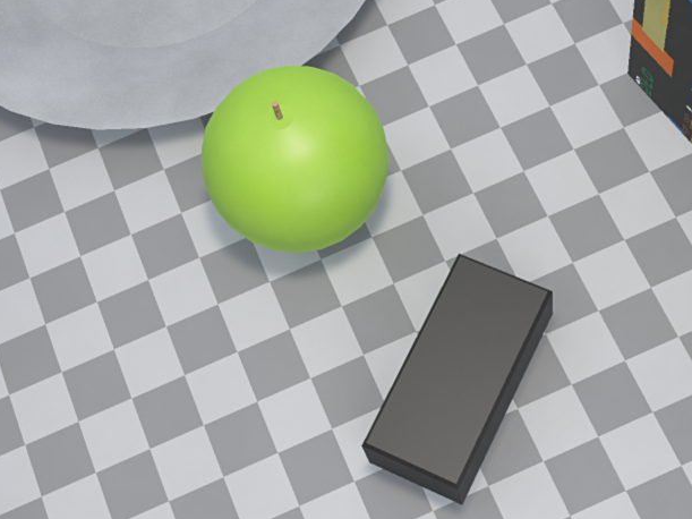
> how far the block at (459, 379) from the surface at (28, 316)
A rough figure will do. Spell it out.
Nineteen centimetres
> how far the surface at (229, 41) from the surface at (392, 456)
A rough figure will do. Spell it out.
Twenty-one centimetres
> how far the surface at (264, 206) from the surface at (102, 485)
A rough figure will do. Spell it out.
Thirteen centimetres
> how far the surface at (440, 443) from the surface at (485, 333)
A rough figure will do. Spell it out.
Five centimetres
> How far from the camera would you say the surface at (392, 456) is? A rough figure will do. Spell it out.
Fifty centimetres
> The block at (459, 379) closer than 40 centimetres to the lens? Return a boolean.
False
